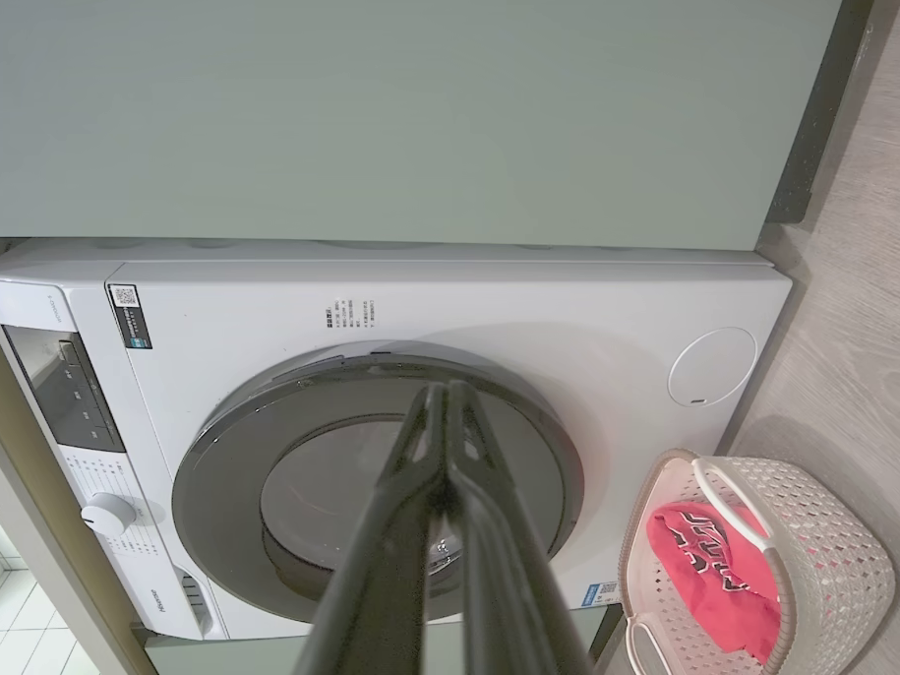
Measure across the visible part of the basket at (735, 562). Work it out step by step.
Real size ≈ 31.0 cm
Opposite edges: (621, 562), (890, 562)
Apparent size = 890 - 621 = 269 px
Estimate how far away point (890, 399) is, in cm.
45.8
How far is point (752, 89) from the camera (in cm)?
43.0
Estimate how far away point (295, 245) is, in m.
0.475
